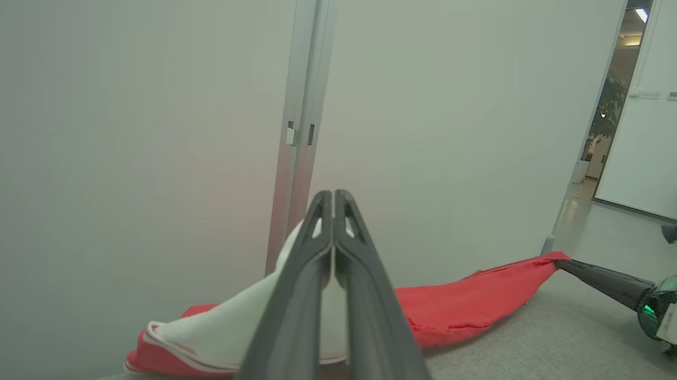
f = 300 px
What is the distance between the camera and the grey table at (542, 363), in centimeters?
23.8 centimeters.
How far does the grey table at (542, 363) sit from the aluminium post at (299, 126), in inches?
15.9 inches.
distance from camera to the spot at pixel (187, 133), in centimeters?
38.6 centimeters.
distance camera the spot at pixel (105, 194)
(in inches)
14.0 inches.
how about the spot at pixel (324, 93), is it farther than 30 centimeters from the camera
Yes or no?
Yes.
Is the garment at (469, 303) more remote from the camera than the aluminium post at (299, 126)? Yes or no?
No.
